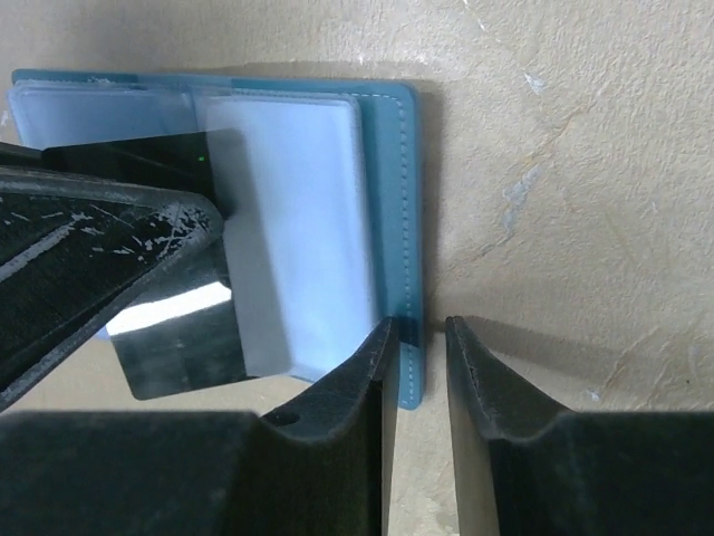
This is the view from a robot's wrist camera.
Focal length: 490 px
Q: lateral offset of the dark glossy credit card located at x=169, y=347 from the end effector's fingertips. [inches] 3.4 inches to the left.
